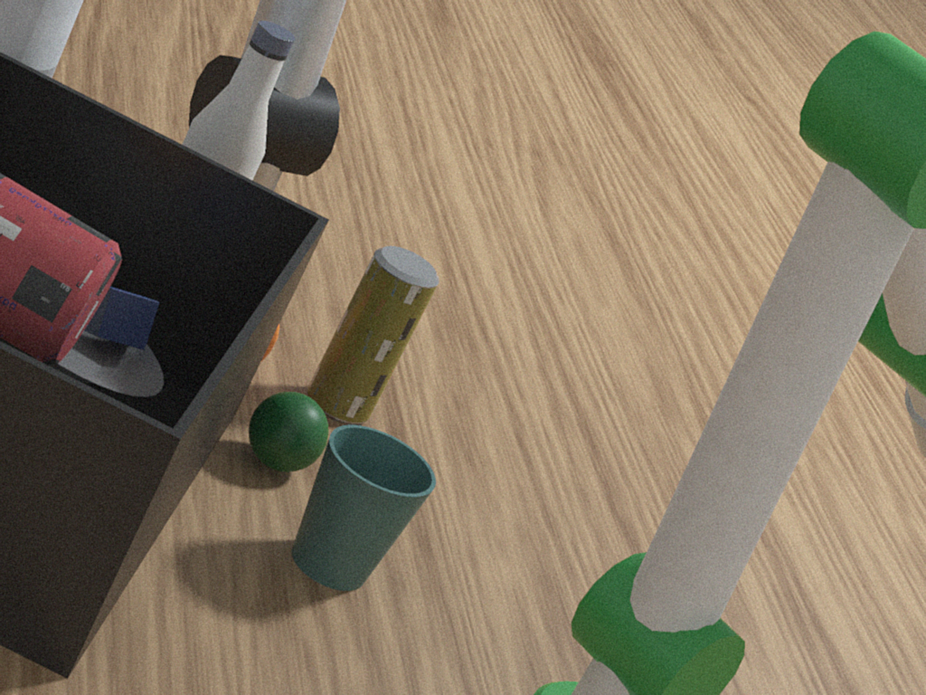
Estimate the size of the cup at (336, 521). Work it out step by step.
True size ≈ 10.9 cm
Edge pixels: (301, 570), (398, 439)
Size in pixels = √((398 − 301)² + (570 − 439)²) = 163 px
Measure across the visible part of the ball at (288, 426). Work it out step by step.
True size ≈ 5.5 cm
Edge pixels: (288, 392), (288, 471)
Size in pixels = 471 − 392 = 79 px
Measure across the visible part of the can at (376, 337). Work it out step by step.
True size ≈ 5.2 cm
Edge pixels: (341, 320), (403, 351)
Size in pixels = √((403 − 341)² + (351 − 320)²) = 69 px
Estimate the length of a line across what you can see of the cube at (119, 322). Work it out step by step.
True size ≈ 3.3 cm
Edge pixels: (113, 341), (129, 292)
Size in pixels = √((129 − 113)² + (341 − 292)²) = 52 px
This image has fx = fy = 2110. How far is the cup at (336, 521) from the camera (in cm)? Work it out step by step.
Distance = focal length × true size ÷ size in pixels = 2110 × 10.9 ÷ 163 = 141.1 cm
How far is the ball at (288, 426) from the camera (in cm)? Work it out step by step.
Distance = focal length × true size ÷ size in pixels = 2110 × 5.5 ÷ 79 = 146.9 cm
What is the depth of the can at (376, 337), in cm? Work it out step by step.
Distance = focal length × true size ÷ size in pixels = 2110 × 5.2 ÷ 69 = 159.0 cm
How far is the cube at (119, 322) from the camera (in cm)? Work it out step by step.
Distance = focal length × true size ÷ size in pixels = 2110 × 3.3 ÷ 52 = 133.9 cm
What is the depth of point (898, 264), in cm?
120.5
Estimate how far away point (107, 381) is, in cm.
133.2
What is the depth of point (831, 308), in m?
1.140
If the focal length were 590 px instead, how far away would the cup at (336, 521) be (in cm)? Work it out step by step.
Distance = focal length × true size ÷ size in pixels = 590 × 10.9 ÷ 163 = 39.5 cm
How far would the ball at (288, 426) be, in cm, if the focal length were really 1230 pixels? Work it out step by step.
Distance = focal length × true size ÷ size in pixels = 1230 × 5.5 ÷ 79 = 85.6 cm
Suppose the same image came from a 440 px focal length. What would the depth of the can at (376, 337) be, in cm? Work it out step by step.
Distance = focal length × true size ÷ size in pixels = 440 × 5.2 ÷ 69 = 33.2 cm
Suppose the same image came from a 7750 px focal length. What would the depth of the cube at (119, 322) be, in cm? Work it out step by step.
Distance = focal length × true size ÷ size in pixels = 7750 × 3.3 ÷ 52 = 491.8 cm
